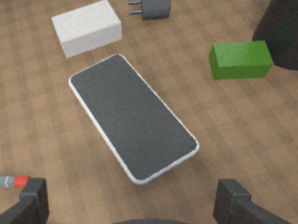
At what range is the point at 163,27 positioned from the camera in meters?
0.316

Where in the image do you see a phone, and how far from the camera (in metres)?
(133,119), 0.229 metres

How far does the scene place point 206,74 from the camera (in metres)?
0.276

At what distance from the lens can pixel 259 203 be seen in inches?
7.91

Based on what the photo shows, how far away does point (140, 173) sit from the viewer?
19.8 cm

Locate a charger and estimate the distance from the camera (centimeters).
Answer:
(153,4), 30.5 centimeters

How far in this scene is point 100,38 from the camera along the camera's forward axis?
0.284 m

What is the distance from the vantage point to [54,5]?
13.27 inches

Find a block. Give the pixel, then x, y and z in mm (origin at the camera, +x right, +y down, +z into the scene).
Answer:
(239, 60), at (85, -47, 263)
